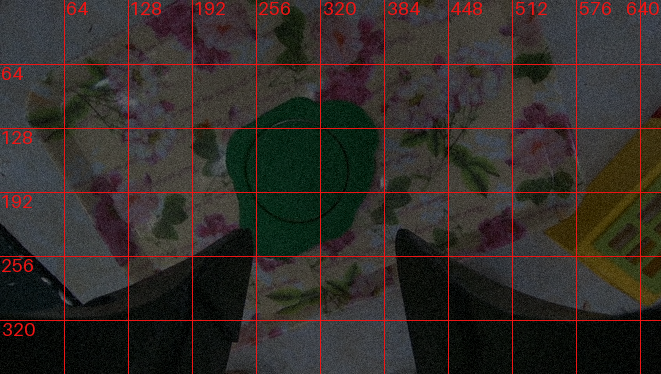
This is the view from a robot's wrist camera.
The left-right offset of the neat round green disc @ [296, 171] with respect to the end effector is 0.018 meters to the left.
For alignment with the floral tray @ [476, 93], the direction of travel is right.
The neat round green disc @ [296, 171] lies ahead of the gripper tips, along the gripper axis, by 0.067 meters.
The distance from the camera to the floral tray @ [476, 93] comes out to 0.207 meters.
